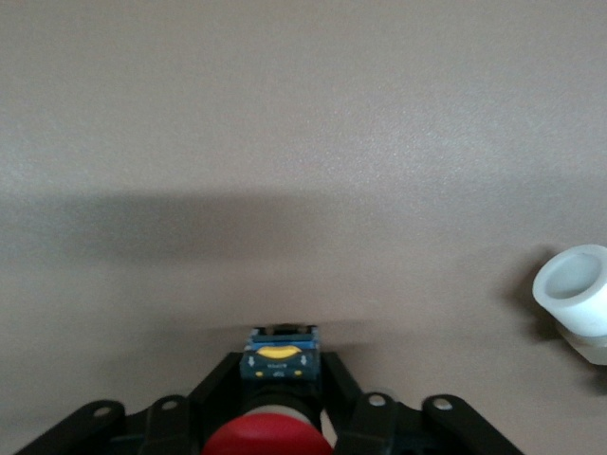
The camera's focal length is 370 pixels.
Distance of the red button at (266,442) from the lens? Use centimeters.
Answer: 9.8cm
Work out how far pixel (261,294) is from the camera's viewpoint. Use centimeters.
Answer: 16.8cm
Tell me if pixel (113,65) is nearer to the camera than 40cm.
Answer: Yes
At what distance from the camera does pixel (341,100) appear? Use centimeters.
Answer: 16.0cm
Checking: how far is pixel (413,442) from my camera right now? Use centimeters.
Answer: 10.3cm
